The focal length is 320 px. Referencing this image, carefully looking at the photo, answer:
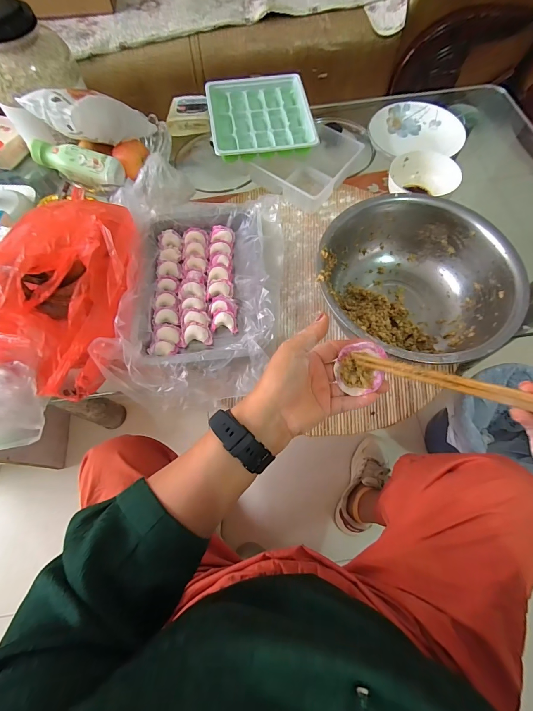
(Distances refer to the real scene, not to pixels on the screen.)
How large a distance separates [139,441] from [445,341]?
51.2 centimetres

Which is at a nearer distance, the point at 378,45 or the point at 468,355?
the point at 468,355

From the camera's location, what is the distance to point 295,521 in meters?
0.820

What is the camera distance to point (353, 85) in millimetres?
1098

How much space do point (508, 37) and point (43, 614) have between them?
5.748ft

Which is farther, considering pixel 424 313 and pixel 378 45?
pixel 378 45

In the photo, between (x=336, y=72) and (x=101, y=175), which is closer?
(x=101, y=175)

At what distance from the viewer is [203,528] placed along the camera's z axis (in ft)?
0.936

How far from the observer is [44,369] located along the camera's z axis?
45.3 centimetres

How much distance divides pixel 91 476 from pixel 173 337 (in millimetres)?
233

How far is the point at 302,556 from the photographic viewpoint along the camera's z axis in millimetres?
431

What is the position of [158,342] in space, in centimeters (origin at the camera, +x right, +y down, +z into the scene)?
(-17.1, -2.1, 50.3)

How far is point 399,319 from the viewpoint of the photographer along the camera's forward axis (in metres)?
0.522

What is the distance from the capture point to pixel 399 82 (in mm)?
1097

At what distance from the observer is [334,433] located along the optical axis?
18.40 inches

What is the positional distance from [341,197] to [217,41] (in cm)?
77.9

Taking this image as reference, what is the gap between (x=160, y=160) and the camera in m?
0.575

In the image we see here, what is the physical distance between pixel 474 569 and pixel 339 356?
0.304 meters

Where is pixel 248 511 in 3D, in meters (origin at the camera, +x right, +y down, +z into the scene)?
(-0.045, 0.402, 0.822)

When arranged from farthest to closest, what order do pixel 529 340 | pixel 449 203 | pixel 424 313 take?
1. pixel 529 340
2. pixel 424 313
3. pixel 449 203

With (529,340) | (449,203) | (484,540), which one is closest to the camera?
(484,540)

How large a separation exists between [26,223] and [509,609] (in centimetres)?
82.8

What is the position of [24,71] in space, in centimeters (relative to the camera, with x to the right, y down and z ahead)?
(-42.7, -50.0, 56.2)
